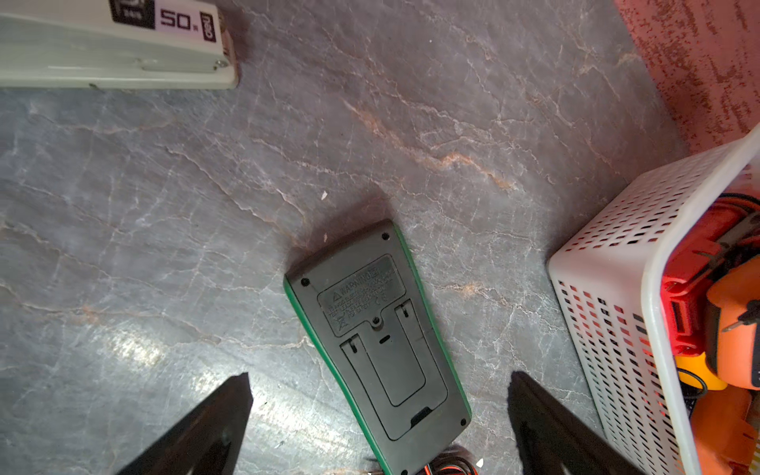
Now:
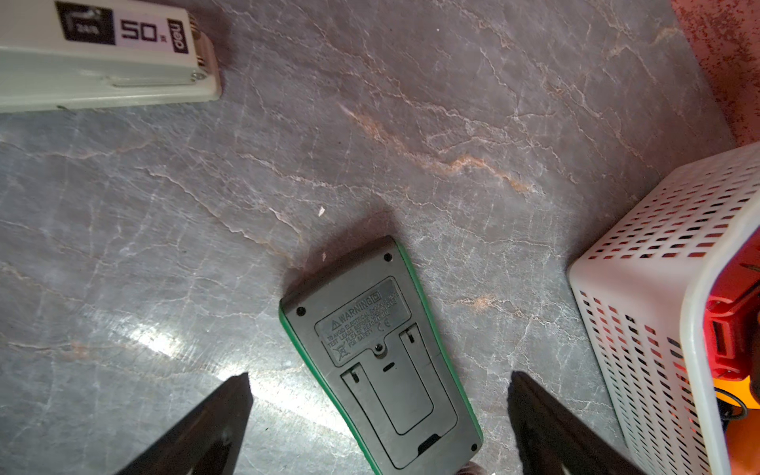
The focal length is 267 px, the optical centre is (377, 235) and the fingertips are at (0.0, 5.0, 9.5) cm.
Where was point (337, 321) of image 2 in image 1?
[338, 293]
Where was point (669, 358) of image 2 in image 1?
[636, 334]
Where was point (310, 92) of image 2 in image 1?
[317, 87]
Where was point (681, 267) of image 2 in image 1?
[642, 250]
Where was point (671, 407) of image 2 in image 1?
[640, 384]
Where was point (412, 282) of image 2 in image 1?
[407, 261]
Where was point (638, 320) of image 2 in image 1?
[608, 301]
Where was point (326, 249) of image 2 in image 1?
[327, 230]
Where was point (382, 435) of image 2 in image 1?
[378, 406]
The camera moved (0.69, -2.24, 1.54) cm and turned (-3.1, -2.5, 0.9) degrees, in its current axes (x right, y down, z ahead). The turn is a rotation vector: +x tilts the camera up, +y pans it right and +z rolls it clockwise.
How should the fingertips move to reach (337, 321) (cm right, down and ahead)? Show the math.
Same point in image 1: (338, 293)
Lens distortion: small
With the camera's turn undone = (338, 293) rotated by (3.1, 2.5, -0.9) degrees = (351, 278)
Disparity in y = 278 - 321 = -43 px
Pixels from centre = 278 - 235 = 43 px
Depth = (focal length × move down - pixels from centre × move ahead) / disparity = (267 × (-2.24) - 43 × 1.54) / (-43) = (-598.08 - 66.22) / (-43) = -664.3 / (-43) = 15.4 cm
Right of the camera ≈ -2.3 cm
Down from the camera ≈ 4.7 cm
Offset = (right, down, depth) - fingertips = (-2.3, 4.7, 15.4) - (0.0, 5.0, 9.5) = (-2.3, -0.3, 5.9) cm
Would the fingertips close on that exact spot? no
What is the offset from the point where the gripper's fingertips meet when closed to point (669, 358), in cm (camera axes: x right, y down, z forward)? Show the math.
Same point in image 1: (636, 334)
Lens distortion: small
With the camera's turn undone = (636, 334) rotated by (3.1, 2.5, -0.9) degrees = (656, 318)
Disparity in y = 318 - 358 = -40 px
Pixels from centre = 318 - 235 = 83 px
Depth = (focal length × move down - pixels from centre × move ahead) / disparity = (267 × (-2.24) - 83 × 1.54) / (-40) = (-598.08 - 127.82) / (-40) = -725.9 / (-40) = 18.1 cm
Right of the camera ≈ 19.9 cm
Down from the camera ≈ 7.8 cm
Offset = (right, down, depth) - fingertips = (19.9, 7.8, 18.1) - (0.0, 5.0, 9.5) = (19.9, 2.8, 8.6) cm
Would the fingertips close on that exact spot? no
